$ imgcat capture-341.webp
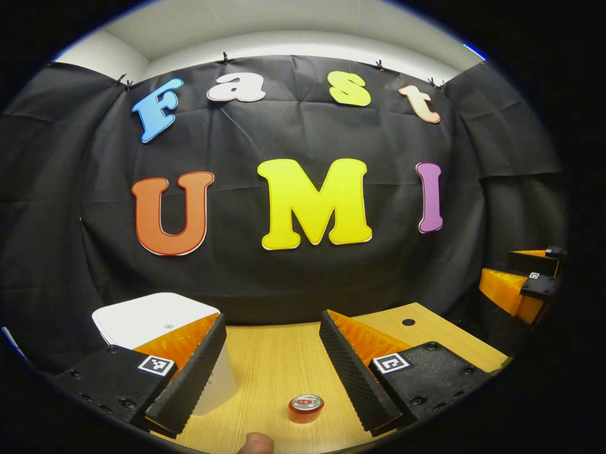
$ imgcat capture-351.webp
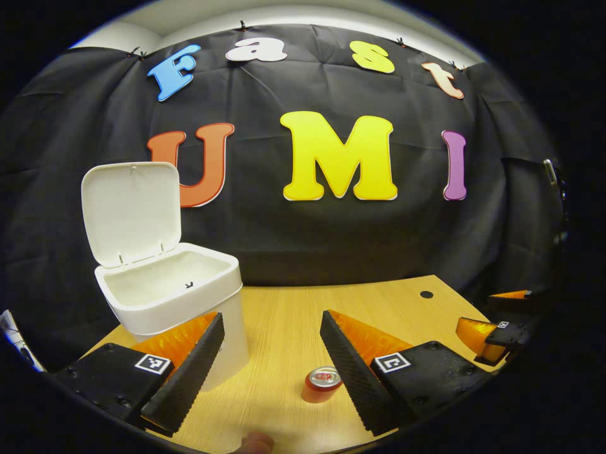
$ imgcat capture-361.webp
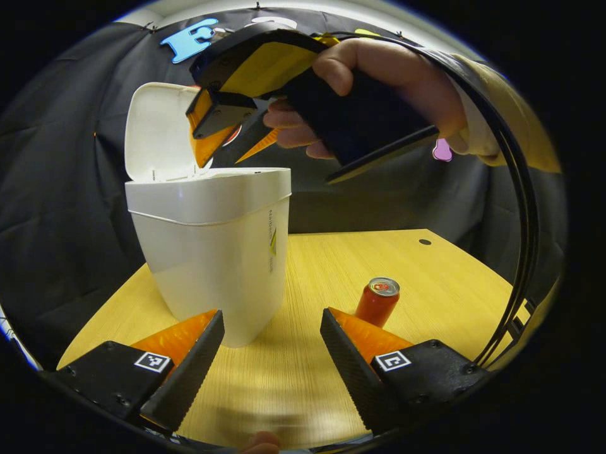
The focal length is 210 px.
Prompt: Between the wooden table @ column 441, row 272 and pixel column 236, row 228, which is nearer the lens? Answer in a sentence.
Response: Comparing pixel column 236, row 228 with the wooden table @ column 441, row 272, the nearer to the camera is pixel column 236, row 228.

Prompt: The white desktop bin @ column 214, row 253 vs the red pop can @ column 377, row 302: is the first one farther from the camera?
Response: No

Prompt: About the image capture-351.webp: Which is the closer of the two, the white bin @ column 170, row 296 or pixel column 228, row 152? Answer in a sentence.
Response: Of the white bin @ column 170, row 296 and pixel column 228, row 152, the shallower in depth is the white bin @ column 170, row 296.

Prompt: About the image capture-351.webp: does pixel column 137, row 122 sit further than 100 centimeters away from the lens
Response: No

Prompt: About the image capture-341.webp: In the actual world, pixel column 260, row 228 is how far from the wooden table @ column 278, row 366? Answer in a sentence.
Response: The straight-line distance between pixel column 260, row 228 and the wooden table @ column 278, row 366 is 43.5 centimeters.

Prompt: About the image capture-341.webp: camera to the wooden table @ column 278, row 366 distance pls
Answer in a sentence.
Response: Along the camera's viewing axis, the wooden table @ column 278, row 366 is 40.0 centimeters out.

